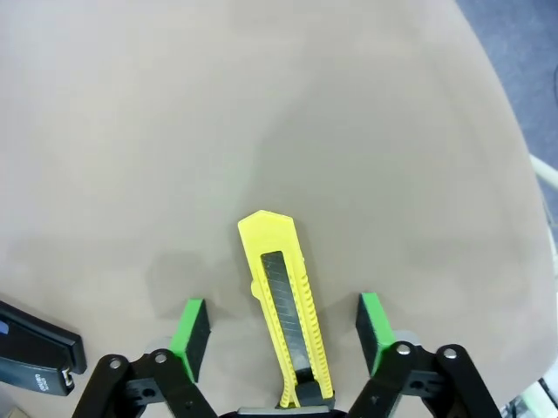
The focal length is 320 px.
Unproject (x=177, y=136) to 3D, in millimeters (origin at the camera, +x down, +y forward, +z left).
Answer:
(-32, 119, 41)

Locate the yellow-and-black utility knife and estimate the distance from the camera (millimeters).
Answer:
(284, 332), 146 millimeters

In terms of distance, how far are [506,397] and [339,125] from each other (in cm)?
28.7

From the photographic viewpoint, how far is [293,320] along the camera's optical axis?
0.14m

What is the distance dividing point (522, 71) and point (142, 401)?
1.48 metres

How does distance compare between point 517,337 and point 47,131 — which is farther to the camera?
point 517,337

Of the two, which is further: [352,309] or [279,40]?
[352,309]

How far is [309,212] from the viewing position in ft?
0.43

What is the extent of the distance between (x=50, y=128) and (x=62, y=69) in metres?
0.03

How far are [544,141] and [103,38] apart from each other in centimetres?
155.6

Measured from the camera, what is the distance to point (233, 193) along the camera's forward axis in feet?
0.42

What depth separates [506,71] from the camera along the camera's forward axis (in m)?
0.92

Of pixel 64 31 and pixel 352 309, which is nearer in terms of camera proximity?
pixel 64 31

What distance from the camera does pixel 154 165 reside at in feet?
0.40

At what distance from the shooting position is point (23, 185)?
0.12 m

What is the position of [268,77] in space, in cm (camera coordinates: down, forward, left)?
(-5.2, 11.2, 0.4)

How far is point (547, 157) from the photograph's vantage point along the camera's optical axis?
1.03m

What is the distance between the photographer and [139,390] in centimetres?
8.7
